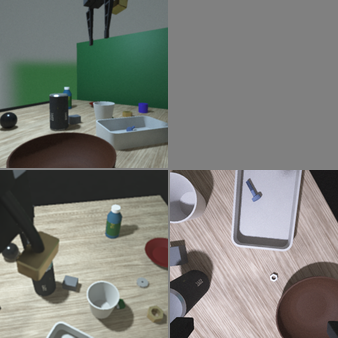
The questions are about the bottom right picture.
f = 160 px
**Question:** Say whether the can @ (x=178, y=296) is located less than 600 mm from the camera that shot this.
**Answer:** yep

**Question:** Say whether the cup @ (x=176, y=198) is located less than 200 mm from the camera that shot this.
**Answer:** nope

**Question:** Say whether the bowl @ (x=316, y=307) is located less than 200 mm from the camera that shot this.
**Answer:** nope

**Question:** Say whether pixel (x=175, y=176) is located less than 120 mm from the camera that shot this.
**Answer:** nope

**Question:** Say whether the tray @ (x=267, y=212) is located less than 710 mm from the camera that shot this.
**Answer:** yep

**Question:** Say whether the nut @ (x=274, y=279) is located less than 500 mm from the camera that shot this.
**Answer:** yep

